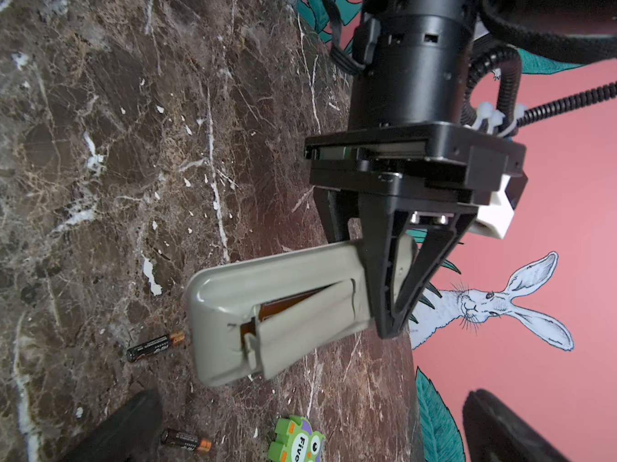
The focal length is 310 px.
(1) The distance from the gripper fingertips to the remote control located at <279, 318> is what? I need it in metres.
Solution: Roughly 0.041m.
